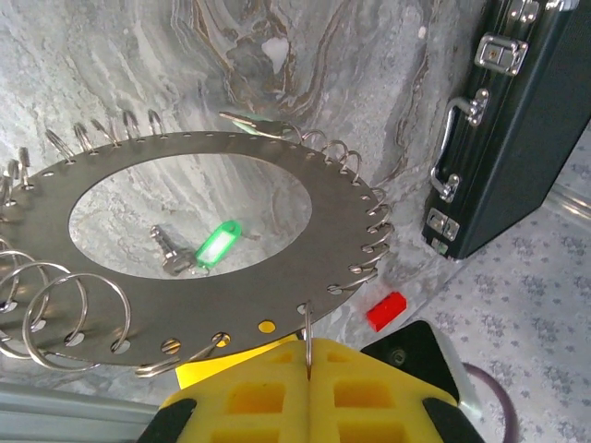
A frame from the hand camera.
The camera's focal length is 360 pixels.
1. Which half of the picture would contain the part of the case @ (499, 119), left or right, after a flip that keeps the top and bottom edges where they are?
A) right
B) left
B
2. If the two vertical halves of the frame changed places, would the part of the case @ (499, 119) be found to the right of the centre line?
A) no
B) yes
A
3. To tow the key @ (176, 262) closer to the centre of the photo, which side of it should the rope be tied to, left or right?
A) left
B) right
B
